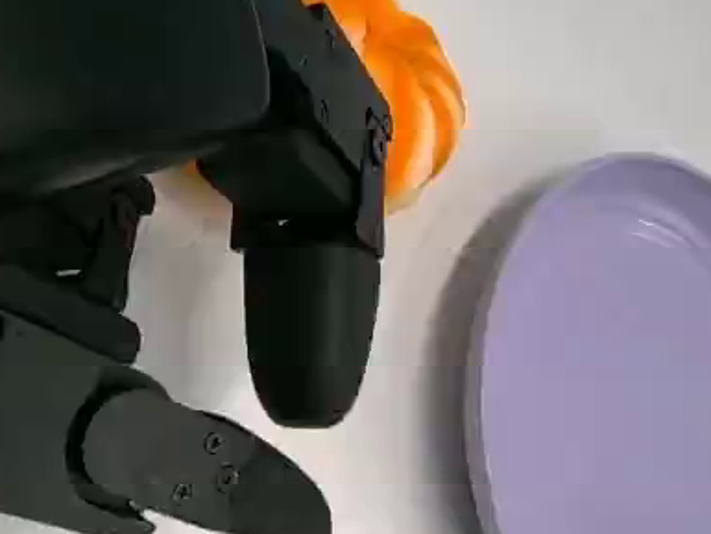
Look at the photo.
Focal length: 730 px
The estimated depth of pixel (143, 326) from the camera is 18 cm.
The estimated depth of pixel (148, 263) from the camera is 19 cm.
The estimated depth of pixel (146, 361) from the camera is 18 cm.
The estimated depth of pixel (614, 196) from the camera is 28 cm.
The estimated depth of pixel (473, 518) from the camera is 23 cm.
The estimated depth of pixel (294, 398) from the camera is 14 cm.
